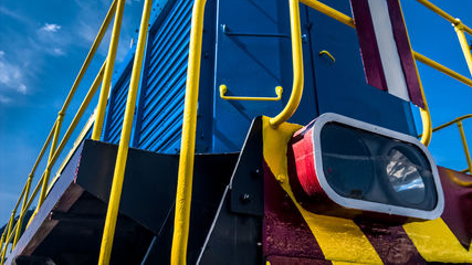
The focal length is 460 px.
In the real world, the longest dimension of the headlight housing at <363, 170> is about 0.56 m.
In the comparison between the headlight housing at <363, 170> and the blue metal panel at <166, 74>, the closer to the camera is the headlight housing.
